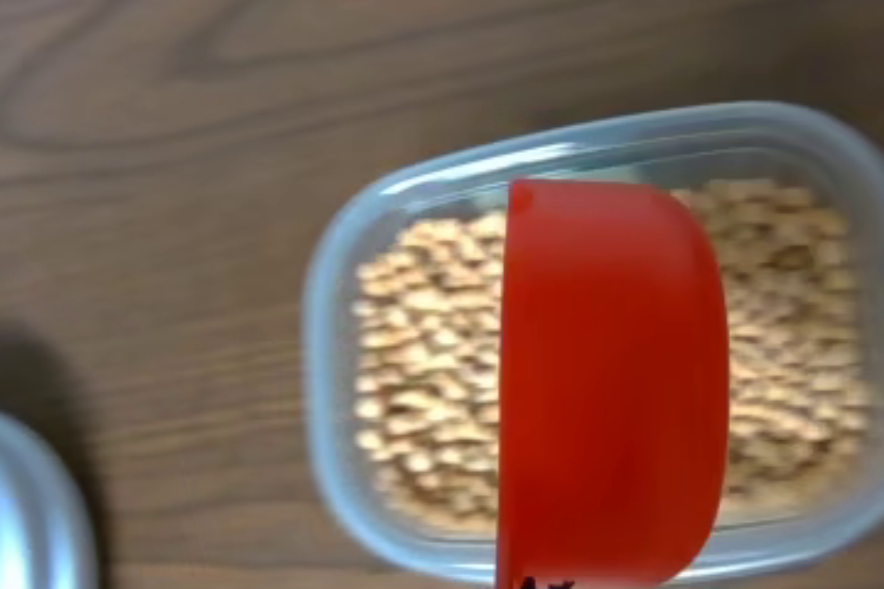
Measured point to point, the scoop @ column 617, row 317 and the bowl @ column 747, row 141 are 135 mm apart.
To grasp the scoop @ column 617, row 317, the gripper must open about 28 mm.
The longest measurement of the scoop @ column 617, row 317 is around 52 mm.
